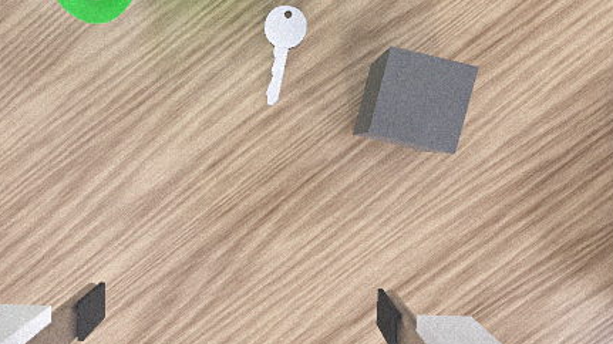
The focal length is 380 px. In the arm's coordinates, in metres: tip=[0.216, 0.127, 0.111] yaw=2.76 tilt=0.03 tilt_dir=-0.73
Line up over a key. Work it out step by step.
Key: pixel (282, 41)
Going straight down, the gripper lands at: (254, 249)
Error right in the picture ≈ 0.012 m
Error up in the picture ≈ 0.112 m
Picture right, in the arm's axes = (cos(yaw), sin(yaw)) = (cos(2.76), sin(2.76)) = (-0.928, 0.372)
Picture up, in the arm's axes = (-sin(yaw), cos(yaw)) = (-0.372, -0.928)
Move = error right × picture right + error up × picture up = 0.012 × (-0.928, 0.372) + 0.112 × (-0.372, -0.928) = (-0.053, -0.099) m
New position = tip + move = (0.216, 0.127) + (-0.053, -0.099) = (0.163, 0.028) m
Length of the move = √((-0.053)² + (-0.099)²) = 0.112 m
Lined up to begin with (within 0.02 m)? 0.112 ≥ 0.02, so no
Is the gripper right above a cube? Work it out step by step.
Cube: pixel (416, 101)
Going straight down, the gripper lands at: (254, 249)
Error right in the picture ≈ 0.070 m
Error up in the picture ≈ 0.078 m
Picture right, in the arm's axes = (cos(yaw), sin(yaw)) = (cos(2.76), sin(2.76)) = (-0.928, 0.372)
Picture up, in the arm's axes = (-sin(yaw), cos(yaw)) = (-0.372, -0.928)
Move = error right × picture right + error up × picture up = 0.070 × (-0.928, 0.372) + 0.078 × (-0.372, -0.928) = (-0.094, -0.046) m
New position = tip + move = (0.216, 0.127) + (-0.094, -0.046) = (0.122, 0.081) m
Length of the move = √((-0.094)² + (-0.046)²) = 0.105 m
Lined up (within 0.02 m)? 0.105 ≥ 0.02, so no
